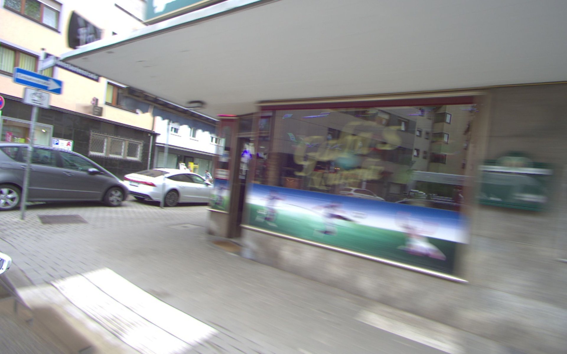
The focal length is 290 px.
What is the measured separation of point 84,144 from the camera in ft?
59.3

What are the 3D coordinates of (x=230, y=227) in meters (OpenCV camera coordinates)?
(-1.15, 0.87, 6.17)

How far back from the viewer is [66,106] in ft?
55.6

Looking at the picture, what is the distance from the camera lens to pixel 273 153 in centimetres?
469

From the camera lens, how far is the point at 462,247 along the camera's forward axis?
10.1 ft

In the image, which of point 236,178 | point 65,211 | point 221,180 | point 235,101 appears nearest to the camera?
point 235,101

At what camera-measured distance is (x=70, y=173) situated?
7842mm

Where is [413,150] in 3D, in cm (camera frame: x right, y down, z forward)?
(349, -92, 792)

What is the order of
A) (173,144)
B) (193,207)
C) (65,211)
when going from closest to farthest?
(65,211)
(193,207)
(173,144)

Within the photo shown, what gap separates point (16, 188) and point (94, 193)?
1.80 meters

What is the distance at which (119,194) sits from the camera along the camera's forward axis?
9.16 m

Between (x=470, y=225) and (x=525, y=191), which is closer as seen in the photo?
(x=525, y=191)

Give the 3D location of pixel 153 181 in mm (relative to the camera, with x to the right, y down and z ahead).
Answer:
(-4808, -131, 10669)

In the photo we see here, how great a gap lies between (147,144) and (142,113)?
1745 centimetres

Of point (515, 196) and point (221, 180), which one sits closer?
point (515, 196)

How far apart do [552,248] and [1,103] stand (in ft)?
58.7

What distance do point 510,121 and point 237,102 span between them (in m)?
3.77

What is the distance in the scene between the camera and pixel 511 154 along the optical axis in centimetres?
287

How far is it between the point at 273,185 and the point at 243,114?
6.21 feet

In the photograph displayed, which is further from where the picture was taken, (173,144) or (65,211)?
(173,144)

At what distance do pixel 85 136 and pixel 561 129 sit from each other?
70.8 ft

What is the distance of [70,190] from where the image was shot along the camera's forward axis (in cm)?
787

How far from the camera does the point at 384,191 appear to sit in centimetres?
449
